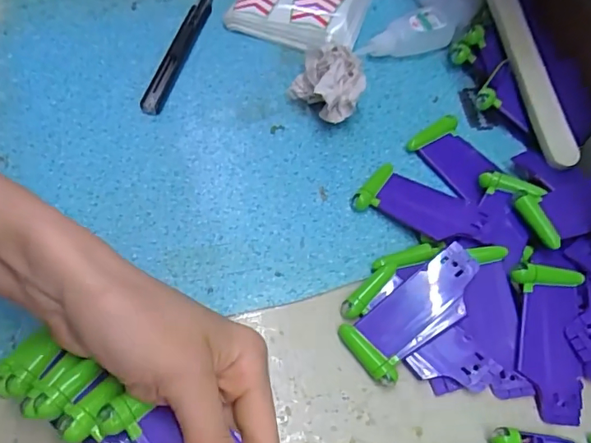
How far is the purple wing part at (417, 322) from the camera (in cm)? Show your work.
Edges: (357, 361), (478, 264)
Actual size: about 9.1 cm
Size in pixels = sqrt((478 - 357)^2 + (361 - 264)^2) = 155 px
Focal length: about 500 px
Distance = focal length * actual size / size in pixels = 500 * 9.1 / 155 = 29.4 cm
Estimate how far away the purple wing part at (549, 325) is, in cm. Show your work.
Edges: (548, 251), (547, 422)
Actual size: about 9.9 cm
Size in pixels = sqrt((548 - 547)^2 + (422 - 251)^2) = 171 px
Distance = focal length * actual size / size in pixels = 500 * 9.9 / 171 = 28.9 cm
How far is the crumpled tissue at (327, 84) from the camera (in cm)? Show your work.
Edges: (352, 50), (319, 117)
Actual size: about 5.3 cm
Size in pixels = sqrt((352 - 319)^2 + (117 - 50)^2) = 75 px
Distance = focal length * actual size / size in pixels = 500 * 5.3 / 75 = 35.3 cm
